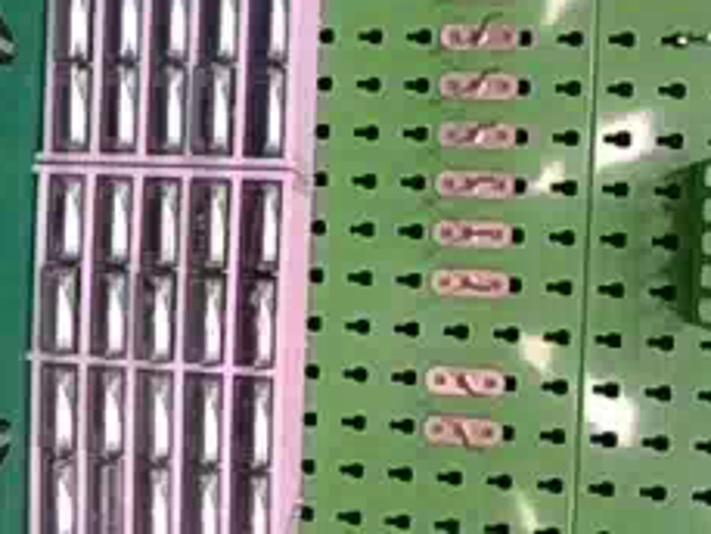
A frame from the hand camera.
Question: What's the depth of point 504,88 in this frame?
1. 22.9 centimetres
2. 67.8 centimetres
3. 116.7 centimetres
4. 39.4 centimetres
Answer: 2. 67.8 centimetres

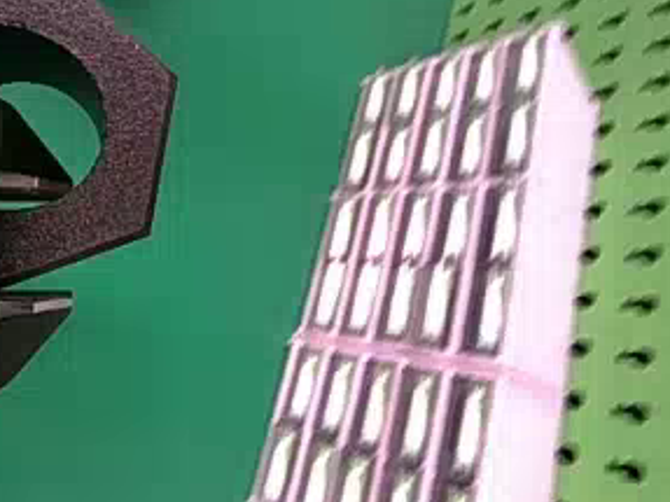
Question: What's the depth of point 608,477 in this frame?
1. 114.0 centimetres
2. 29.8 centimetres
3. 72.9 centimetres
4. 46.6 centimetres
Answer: 4. 46.6 centimetres

